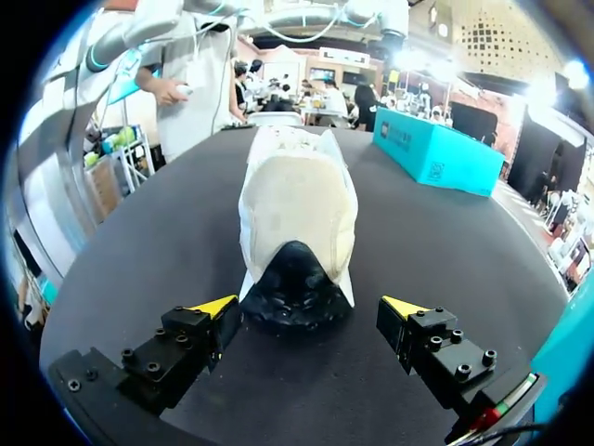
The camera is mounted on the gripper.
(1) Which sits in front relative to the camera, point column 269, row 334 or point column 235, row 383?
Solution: point column 235, row 383
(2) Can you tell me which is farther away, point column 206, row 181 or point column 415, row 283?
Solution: point column 206, row 181
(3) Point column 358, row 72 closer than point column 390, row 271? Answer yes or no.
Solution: no
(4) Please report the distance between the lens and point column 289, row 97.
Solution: about 240.0 cm
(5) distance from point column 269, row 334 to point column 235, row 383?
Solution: about 4.9 cm
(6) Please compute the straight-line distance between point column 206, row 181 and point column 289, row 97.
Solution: about 277.8 cm
